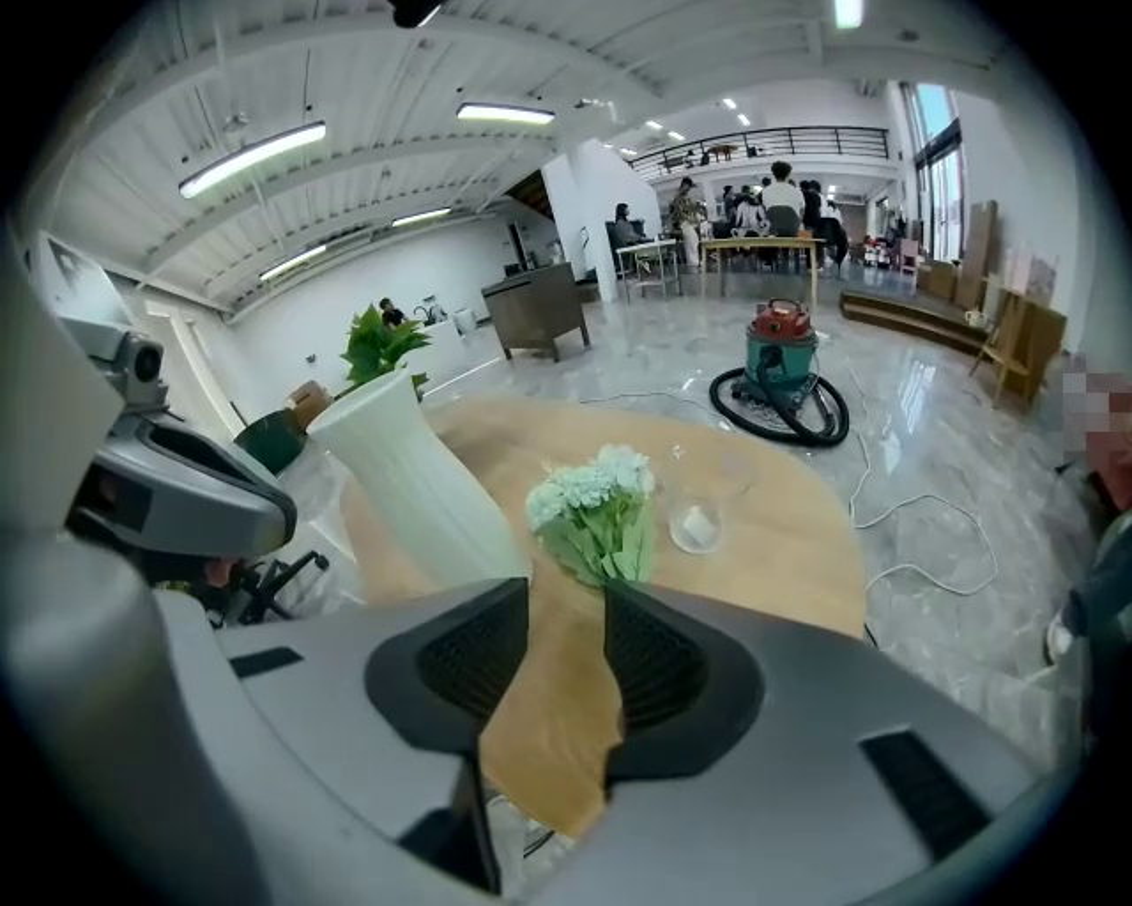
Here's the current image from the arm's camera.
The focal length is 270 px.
Judging by the image, how wide do you think the thin green stem is? Use meters.
Roughly 0.113 m
What depth would a depth sensor at the camera report for the thin green stem? Use meters.
Roughly 0.229 m
How far is the thin green stem at (598, 503) away from the tall white ribbed vase at (425, 476)? Use meters.
Roughly 0.141 m
